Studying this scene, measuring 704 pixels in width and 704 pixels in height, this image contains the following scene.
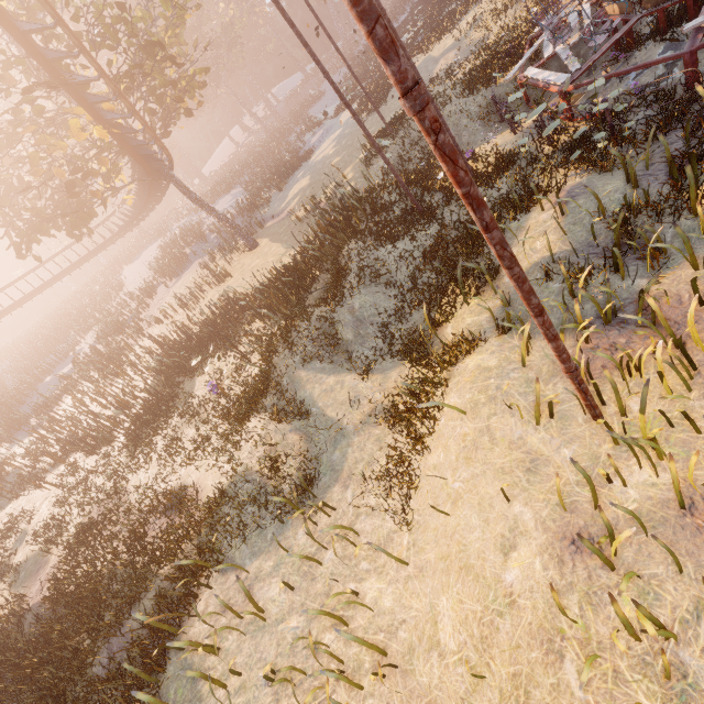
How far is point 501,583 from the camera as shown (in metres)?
4.95

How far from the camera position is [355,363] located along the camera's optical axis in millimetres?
10984

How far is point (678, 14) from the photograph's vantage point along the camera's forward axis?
392 inches

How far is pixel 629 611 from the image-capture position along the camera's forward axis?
3975mm

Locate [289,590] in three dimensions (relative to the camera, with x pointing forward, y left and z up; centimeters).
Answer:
(738, 130, -499)

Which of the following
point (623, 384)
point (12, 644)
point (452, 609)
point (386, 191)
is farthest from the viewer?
point (386, 191)

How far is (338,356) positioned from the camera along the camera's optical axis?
11609 mm

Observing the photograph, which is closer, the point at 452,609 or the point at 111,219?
the point at 452,609

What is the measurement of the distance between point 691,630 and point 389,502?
190 inches

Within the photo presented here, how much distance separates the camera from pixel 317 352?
11.4 meters

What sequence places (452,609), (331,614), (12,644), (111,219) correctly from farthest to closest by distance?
(111,219), (12,644), (331,614), (452,609)

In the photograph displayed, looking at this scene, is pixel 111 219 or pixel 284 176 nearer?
pixel 284 176

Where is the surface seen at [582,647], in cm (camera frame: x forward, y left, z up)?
(406, -266, -341)

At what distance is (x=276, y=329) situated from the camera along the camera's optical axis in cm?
1295

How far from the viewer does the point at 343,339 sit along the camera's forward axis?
11.4 meters

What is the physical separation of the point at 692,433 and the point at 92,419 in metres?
21.3

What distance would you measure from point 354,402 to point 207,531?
500 cm

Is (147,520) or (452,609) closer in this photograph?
(452,609)

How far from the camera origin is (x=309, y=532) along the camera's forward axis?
23.7 ft

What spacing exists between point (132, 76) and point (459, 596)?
2055 cm

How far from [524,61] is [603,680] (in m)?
17.8

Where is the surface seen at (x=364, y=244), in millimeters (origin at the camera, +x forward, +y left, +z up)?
(12695, -456, 3868)

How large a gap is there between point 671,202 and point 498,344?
4.42 m
